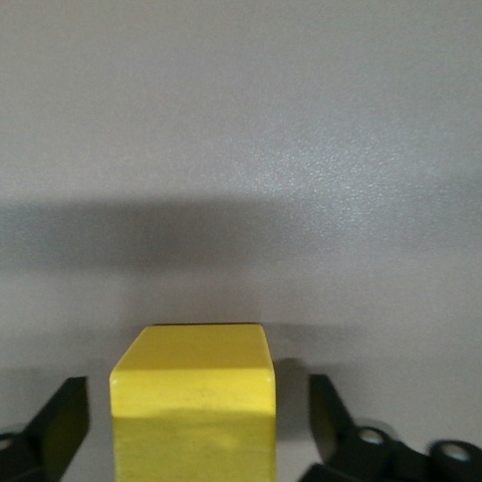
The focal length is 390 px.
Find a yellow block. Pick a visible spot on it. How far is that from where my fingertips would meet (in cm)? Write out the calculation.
Where the fingertips would meet: pixel (198, 384), depth ~ 16.4 cm
Yellow block: pixel (194, 386), depth ~ 11.7 cm
Forward = object depth - fingertip depth = 11.7 - 16.4 = -4.7 cm
Right of the fingertips ~ 0.2 cm
Down from the fingertips ~ -1.6 cm
Straight-line distance = sqrt(forward**2 + right**2 + down**2) = sqrt((-4.7)**2 + 0.2**2 + (-1.6)**2) = 5.0 cm
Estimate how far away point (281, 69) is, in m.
0.16
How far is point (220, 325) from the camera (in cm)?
16.2
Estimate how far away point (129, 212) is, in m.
0.16
